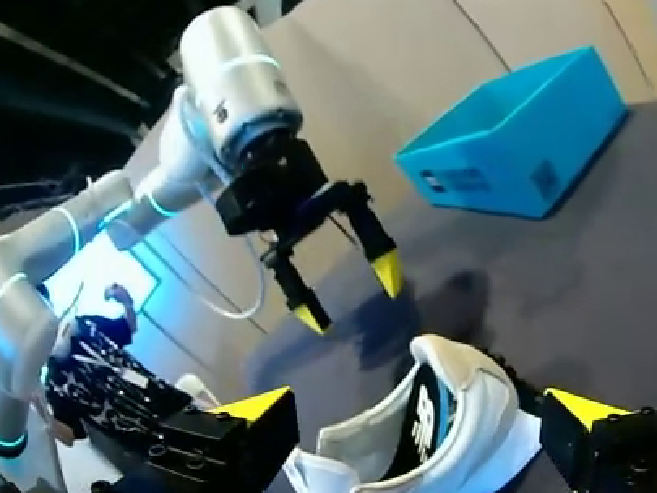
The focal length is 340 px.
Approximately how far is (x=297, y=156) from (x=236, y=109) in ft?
0.254

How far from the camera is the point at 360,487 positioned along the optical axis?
0.152 meters

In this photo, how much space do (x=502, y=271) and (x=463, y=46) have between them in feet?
6.197

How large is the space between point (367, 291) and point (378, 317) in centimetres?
11.6

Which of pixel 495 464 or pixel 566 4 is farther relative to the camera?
pixel 566 4

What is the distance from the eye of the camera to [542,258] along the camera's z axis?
1.100 feet

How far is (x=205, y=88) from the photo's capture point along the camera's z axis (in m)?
0.312

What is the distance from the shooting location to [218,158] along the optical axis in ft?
1.151

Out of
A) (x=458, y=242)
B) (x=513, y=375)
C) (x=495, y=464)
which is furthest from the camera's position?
(x=458, y=242)

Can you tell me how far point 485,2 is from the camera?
4.926ft

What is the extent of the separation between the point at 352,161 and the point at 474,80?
895 mm

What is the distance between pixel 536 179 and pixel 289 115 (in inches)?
12.27

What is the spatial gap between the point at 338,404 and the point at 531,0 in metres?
2.208

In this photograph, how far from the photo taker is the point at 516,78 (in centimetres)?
56.9

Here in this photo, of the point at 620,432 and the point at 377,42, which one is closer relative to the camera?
the point at 620,432

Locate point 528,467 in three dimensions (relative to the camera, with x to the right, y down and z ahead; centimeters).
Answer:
(13.8, 16.6, 18.1)

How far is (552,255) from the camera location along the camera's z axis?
327mm

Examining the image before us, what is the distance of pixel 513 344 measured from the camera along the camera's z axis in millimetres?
285

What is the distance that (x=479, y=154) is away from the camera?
0.410 meters

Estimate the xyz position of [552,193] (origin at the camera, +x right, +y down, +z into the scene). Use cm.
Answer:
(29.3, -7.7, 38.1)

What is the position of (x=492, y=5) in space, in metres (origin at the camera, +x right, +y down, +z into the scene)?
(0.844, -1.480, 1.496)

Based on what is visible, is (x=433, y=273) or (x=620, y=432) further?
(x=433, y=273)

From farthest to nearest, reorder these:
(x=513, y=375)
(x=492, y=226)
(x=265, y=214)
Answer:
1. (x=492, y=226)
2. (x=265, y=214)
3. (x=513, y=375)
